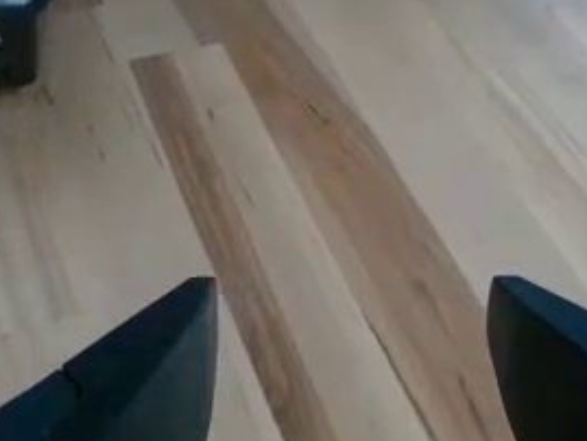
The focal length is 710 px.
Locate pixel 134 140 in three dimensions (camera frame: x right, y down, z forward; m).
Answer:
(-0.065, -0.033, 0.287)

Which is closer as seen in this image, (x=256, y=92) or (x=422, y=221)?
(x=422, y=221)

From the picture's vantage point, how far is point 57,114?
0.950 ft

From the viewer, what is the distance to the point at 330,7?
1.144ft

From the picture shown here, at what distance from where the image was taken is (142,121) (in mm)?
293

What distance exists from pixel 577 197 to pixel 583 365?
23.9 cm

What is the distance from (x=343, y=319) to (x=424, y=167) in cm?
8.2

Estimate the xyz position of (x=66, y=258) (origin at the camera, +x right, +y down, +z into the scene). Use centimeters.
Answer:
(-8.1, 1.3, 25.3)

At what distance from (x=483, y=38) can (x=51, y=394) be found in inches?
12.72

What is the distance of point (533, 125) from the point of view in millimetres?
320

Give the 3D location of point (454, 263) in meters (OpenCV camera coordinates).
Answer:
(0.062, 0.016, 0.272)

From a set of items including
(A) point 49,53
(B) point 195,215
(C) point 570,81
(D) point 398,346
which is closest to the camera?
(D) point 398,346

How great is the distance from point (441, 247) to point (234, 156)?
90 millimetres

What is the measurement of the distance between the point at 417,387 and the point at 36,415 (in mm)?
192

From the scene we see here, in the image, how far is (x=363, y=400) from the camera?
23.7 cm

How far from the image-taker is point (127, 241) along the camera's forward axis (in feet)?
0.854

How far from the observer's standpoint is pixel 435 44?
13.51 inches

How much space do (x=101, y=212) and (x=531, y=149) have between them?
18.5 cm

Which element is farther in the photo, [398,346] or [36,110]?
[36,110]

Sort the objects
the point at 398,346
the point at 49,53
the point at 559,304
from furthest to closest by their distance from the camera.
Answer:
the point at 49,53 > the point at 398,346 > the point at 559,304

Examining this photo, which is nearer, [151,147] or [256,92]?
[151,147]

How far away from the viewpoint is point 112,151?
0.282 meters

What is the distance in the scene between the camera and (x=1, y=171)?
0.270 metres
